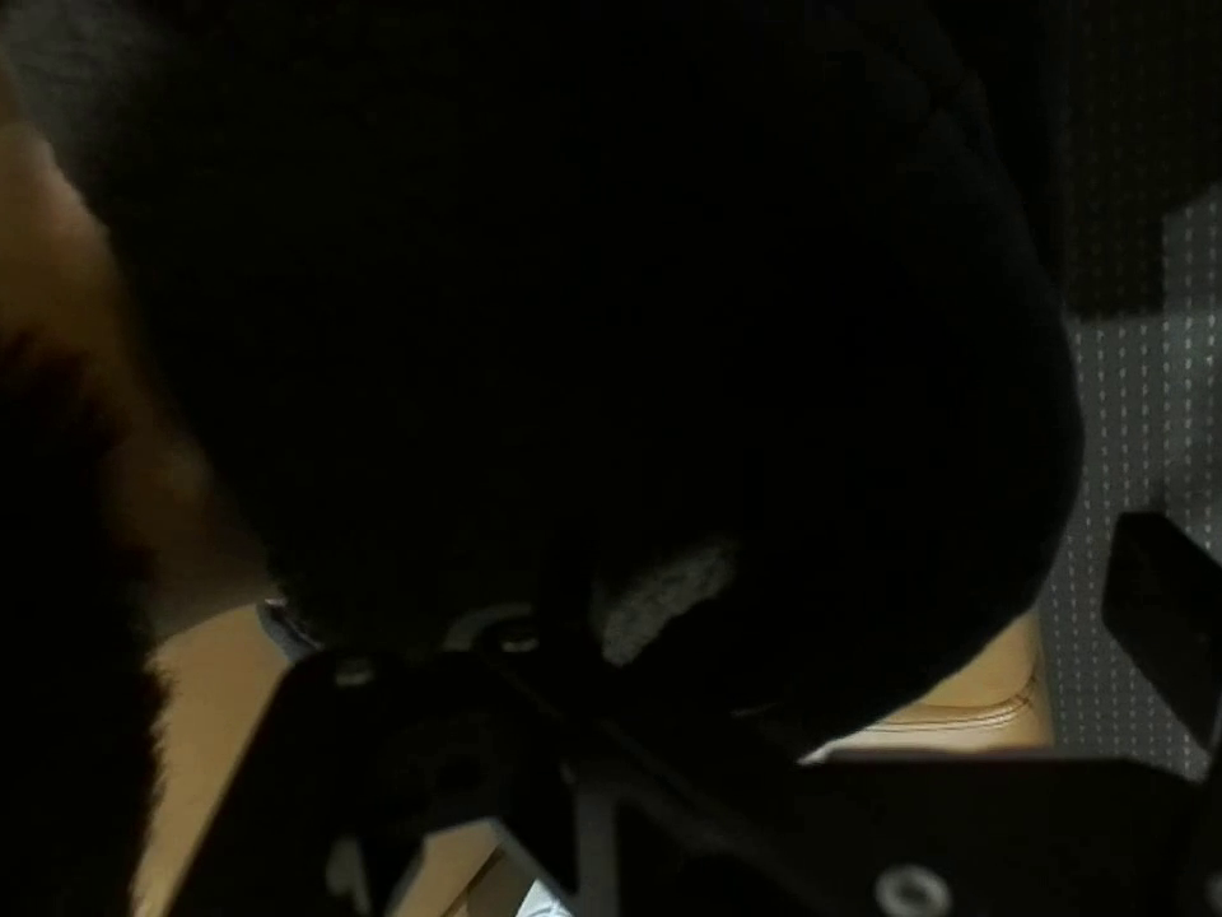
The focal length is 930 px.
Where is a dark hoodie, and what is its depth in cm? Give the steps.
Location: (696, 319)
Edges: (164, 378), (1073, 378)
Apparent span = 1073 - 164 = 909 px
True span ≈ 15.8 cm
Distance from the camera = focal length × true span / apparent span = 930 × 15.8 / 909 = 16.2 cm
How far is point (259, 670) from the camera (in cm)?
69.7
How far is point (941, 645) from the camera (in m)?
0.18
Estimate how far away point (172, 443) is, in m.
0.16
